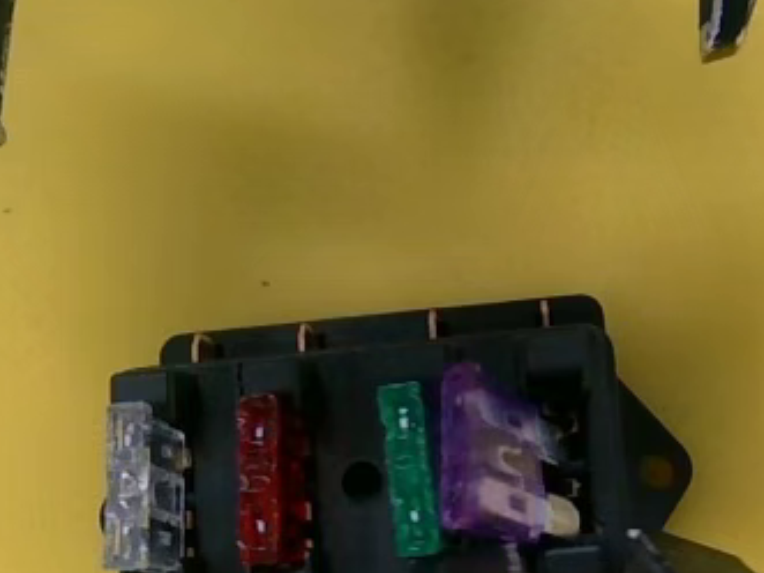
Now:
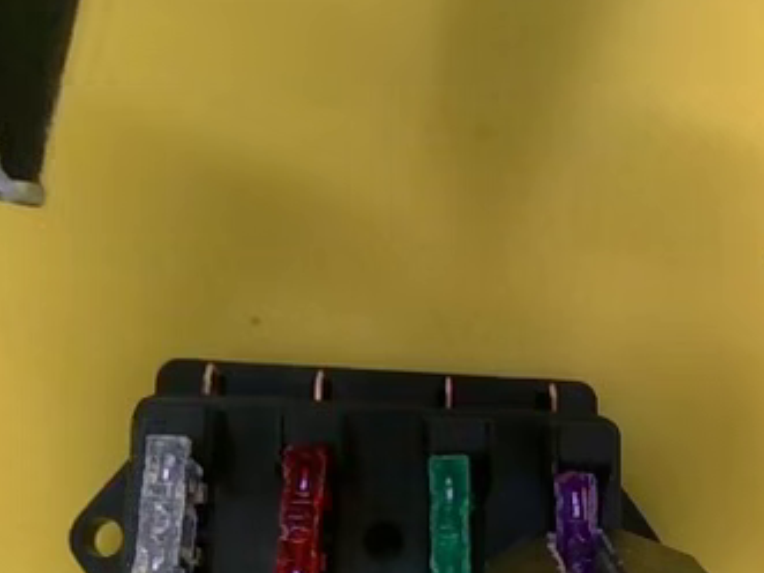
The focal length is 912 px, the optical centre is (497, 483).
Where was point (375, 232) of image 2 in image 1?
[366, 178]
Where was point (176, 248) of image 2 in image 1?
[178, 225]
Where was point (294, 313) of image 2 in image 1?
[295, 270]
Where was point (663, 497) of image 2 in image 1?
[693, 404]
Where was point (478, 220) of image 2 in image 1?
[468, 149]
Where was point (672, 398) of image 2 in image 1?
[692, 298]
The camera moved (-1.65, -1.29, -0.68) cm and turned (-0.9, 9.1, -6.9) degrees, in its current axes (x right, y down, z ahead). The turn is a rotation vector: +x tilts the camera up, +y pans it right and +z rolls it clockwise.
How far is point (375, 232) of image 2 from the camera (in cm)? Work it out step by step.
Match in image 1: (366, 178)
Lens distortion: small
With the camera's turn undone = (366, 178) rotated by (0.9, -9.1, 6.9) degrees = (253, 129)
Disparity in x = 253 - 375 = -122 px
Pixels from centre = 253 - 497 = -244 px
Depth = (focal length * move right - pixels from centre * move ahead) / disparity = (912 * (-1.65) - (-244) * (-0.68)) / (-122) = (-1504.8 - 165.92) / (-122) = -1670.72 / (-122) = 13.7 cm
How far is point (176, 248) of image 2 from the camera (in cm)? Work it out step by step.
Match in image 1: (178, 225)
Lens distortion: small
With the camera's turn undone = (178, 225) rotated by (0.9, -9.1, 6.9) degrees = (41, 142)
Disparity in x = 41 - 176 = -135 px
Pixels from centre = 41 - 497 = -456 px
Depth = (focal length * move right - pixels from centre * move ahead) / disparity = (912 * (-1.65) - (-456) * (-0.68)) / (-135) = (-1504.8 - 310.08) / (-135) = -1814.88 / (-135) = 13.4 cm
